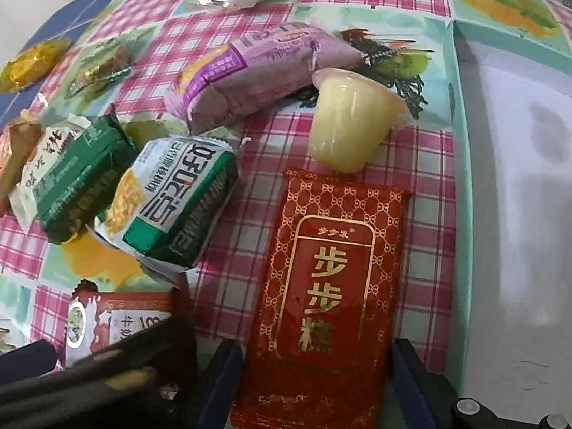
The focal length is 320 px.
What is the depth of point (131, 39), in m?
0.211
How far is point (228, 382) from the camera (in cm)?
9.4
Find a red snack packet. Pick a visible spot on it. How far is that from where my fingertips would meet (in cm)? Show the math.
Where the fingertips would meet: pixel (315, 348), depth ≈ 12.9 cm
Red snack packet: pixel (320, 335), depth ≈ 11.6 cm
Forward = object depth − fingertip depth = 11.6 − 12.9 = -1.3 cm
Right of the fingertips ≈ 0.2 cm
Down from the fingertips ≈ -0.9 cm
Straight-line distance = √(forward² + right² + down²) = √((-1.3)² + 0.2² + (-0.9)²) = 1.6 cm
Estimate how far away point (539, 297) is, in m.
0.121
